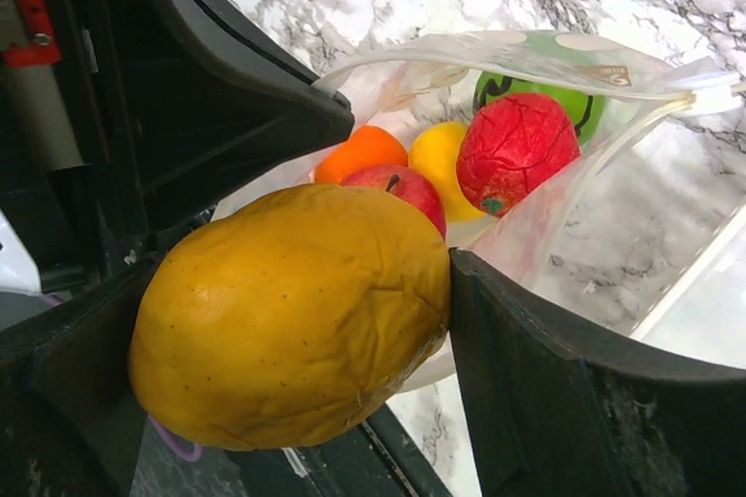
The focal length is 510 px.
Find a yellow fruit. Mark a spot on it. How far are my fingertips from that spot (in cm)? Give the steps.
Where the fingertips would meet: at (315, 263), depth ≈ 14.9 cm
Yellow fruit: at (295, 309), depth ≈ 10.0 cm
Ahead = object depth − fingertip depth = 10.0 − 14.9 = -4.9 cm
Right of the fingertips ≈ -0.2 cm
Down from the fingertips ≈ 0.3 cm
Straight-line distance = √(ahead² + right² + down²) = √((-4.9)² + (-0.2)² + 0.3²) = 4.9 cm
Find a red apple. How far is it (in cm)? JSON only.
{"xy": [399, 180], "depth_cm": 30.2}
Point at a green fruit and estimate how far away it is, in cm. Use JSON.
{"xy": [583, 108], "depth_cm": 29.8}
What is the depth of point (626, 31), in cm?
35.3
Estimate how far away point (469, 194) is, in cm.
28.1
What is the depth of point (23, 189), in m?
0.099
